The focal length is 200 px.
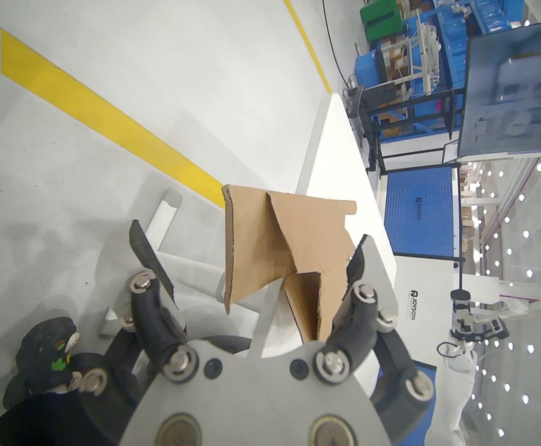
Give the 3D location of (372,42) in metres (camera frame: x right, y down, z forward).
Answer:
(1.886, -3.048, 3.099)

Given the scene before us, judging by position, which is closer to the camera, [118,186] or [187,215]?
[118,186]

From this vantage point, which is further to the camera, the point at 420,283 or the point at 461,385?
the point at 420,283

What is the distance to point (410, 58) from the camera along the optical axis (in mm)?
2168

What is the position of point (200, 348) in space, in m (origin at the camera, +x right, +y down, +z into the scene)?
(-0.018, 0.039, 0.063)

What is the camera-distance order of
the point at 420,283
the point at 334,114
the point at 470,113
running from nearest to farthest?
1. the point at 334,114
2. the point at 470,113
3. the point at 420,283

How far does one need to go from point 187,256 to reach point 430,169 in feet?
13.755

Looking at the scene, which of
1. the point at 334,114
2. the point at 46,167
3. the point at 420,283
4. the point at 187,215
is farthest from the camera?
the point at 420,283

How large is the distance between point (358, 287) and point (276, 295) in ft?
0.364

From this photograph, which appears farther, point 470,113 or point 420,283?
point 420,283

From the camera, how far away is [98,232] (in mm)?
559

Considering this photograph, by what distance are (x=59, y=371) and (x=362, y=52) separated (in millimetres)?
4212

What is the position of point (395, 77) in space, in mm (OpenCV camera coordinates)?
(1802, -1962, 2511)

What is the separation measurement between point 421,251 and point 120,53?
3.828 meters

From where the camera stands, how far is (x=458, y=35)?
2.206 meters

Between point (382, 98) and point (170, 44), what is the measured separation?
2177 millimetres

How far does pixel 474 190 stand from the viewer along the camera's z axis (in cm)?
313.1

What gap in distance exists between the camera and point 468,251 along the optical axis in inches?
117.34

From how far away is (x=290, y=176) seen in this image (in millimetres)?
1347

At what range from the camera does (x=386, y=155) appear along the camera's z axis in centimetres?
331.3

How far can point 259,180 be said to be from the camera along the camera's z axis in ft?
3.608

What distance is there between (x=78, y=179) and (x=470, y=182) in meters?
4.880

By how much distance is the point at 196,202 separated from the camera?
2.639ft
